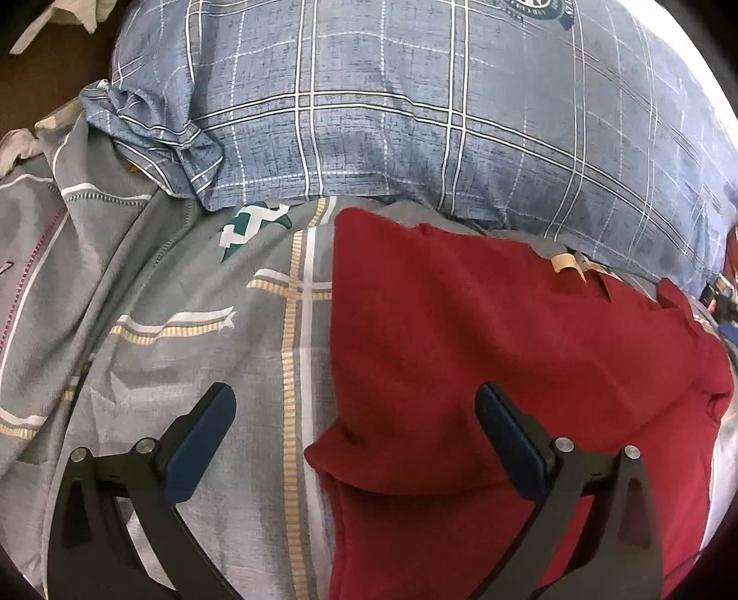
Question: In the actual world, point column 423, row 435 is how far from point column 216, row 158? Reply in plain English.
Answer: About 0.31 m.

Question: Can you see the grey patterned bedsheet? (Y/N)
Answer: Y.

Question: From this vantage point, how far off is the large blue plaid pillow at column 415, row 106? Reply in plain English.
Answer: I'd estimate 0.22 m.

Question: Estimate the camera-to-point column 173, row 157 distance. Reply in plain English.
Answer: Estimated at 0.23 m.

